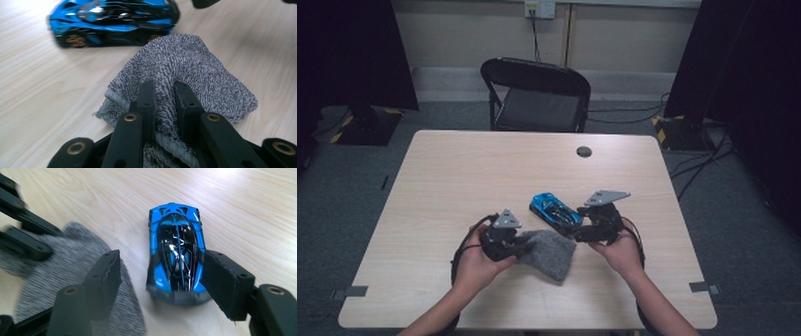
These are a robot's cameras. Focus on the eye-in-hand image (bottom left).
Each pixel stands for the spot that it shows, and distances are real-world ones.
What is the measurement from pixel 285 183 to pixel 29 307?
0.383 metres

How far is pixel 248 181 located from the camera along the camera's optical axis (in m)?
0.265

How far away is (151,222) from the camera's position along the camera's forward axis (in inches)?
7.56

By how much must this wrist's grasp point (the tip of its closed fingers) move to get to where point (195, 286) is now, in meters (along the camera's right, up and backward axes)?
(0.034, -0.025, -0.026)

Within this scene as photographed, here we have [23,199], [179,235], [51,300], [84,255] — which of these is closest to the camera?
[51,300]

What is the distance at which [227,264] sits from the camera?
74 mm

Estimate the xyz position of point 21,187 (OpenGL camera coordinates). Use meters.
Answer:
(-0.262, 0.132, -0.313)

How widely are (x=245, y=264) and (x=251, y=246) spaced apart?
31 mm

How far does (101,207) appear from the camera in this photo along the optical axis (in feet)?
0.840

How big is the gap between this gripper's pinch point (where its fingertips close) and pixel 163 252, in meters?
0.049

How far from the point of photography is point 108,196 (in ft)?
0.891

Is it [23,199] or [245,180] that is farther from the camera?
[23,199]

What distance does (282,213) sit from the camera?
0.218 meters

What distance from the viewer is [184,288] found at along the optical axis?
137mm

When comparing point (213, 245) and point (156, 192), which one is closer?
point (213, 245)

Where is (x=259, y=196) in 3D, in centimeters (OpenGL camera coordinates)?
(17.9, 8.9, -24.2)

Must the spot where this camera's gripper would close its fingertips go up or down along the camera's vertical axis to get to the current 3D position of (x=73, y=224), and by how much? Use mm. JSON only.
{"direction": "up", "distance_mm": 35}

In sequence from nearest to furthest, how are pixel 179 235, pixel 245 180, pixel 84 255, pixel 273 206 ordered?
pixel 84 255 → pixel 179 235 → pixel 273 206 → pixel 245 180

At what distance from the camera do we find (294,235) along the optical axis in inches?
7.70

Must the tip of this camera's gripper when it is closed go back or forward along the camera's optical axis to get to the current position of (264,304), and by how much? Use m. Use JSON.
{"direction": "back", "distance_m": 0.057}

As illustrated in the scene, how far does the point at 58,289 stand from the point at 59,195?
23.2cm

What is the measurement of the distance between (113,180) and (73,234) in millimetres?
189

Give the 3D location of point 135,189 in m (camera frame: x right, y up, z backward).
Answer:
(-0.024, 0.114, -0.277)

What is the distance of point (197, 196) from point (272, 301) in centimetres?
23.1

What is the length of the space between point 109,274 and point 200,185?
0.852ft

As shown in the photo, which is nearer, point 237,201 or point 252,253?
point 252,253

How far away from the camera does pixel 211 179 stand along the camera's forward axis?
0.277 meters
